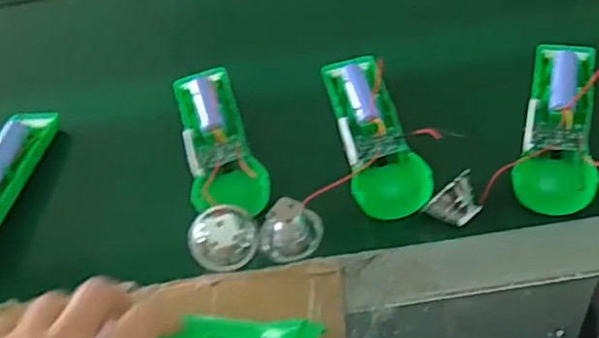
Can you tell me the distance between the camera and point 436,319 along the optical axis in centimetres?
37.0

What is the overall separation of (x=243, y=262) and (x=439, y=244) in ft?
0.435

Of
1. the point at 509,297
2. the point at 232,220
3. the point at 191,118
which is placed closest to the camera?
the point at 509,297

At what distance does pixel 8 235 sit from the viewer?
19.00 inches

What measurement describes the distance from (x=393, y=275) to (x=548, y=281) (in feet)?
0.309

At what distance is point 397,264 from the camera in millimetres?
398

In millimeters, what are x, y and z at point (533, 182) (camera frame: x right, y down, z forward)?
(152, 9, 403)

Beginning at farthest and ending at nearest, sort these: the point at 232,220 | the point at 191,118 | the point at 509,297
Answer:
the point at 191,118, the point at 232,220, the point at 509,297

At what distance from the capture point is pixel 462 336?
1.184ft

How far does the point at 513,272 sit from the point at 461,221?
4.5cm

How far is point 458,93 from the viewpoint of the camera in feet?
3.807

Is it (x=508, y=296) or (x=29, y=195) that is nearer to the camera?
(x=508, y=296)

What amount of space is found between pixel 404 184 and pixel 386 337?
11.0 cm

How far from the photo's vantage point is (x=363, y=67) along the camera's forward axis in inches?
19.67

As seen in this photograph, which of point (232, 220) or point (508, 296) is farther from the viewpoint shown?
point (232, 220)

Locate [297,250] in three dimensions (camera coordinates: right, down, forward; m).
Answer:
(-0.001, 0.055, 0.426)

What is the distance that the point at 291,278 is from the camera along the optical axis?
400 millimetres

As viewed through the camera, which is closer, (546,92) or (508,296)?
(508,296)

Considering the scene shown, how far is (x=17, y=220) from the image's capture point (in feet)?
1.614

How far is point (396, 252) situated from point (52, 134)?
11.65 inches

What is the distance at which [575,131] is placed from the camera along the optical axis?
1.336 feet

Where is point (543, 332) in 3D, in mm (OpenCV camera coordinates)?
(140, 94, 353)

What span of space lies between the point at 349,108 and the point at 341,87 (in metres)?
0.024
